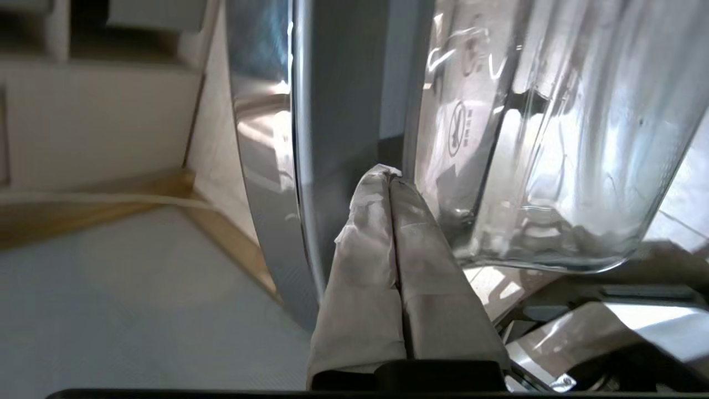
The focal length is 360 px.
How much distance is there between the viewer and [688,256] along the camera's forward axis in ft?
2.259

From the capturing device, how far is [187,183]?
1566 mm

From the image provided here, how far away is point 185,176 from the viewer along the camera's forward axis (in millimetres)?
1564

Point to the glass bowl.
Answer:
(554,165)

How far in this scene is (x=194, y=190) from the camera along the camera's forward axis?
156.4 cm

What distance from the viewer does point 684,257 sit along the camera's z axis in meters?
0.691
